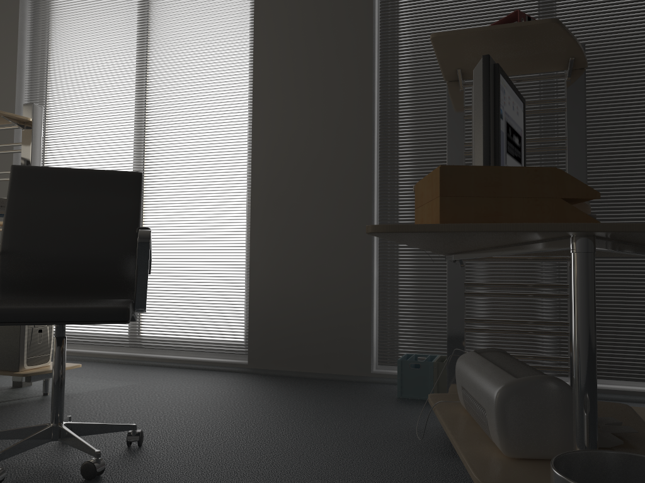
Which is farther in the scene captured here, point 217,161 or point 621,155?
point 217,161

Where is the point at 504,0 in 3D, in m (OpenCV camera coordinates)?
(1.05, -1.39, 3.23)

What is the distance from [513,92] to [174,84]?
2691 mm

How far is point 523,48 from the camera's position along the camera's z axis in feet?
6.62

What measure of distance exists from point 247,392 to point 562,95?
93.2 inches

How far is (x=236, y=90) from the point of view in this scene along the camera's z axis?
388 cm

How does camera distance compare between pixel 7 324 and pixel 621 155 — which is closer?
pixel 7 324

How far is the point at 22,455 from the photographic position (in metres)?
1.92

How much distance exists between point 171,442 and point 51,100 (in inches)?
126

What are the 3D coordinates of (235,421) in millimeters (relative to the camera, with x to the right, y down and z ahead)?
(-374, 771, 2394)

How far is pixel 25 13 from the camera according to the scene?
14.3ft

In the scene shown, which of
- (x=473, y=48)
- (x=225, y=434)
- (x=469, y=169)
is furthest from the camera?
(x=225, y=434)

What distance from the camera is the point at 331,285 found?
134 inches

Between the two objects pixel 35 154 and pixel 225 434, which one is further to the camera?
pixel 35 154

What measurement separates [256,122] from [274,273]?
982 millimetres

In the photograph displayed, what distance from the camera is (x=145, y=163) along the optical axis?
3979 mm

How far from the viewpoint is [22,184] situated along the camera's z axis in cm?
214

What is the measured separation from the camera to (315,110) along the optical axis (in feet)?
11.4

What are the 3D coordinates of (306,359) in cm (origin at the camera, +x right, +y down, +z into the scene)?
(-10, 72, 342)

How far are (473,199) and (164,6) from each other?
11.9 feet

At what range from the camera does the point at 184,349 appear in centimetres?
377

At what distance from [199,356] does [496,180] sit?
3.13 m

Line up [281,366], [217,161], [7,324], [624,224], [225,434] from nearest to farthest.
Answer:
[624,224] < [7,324] < [225,434] < [281,366] < [217,161]
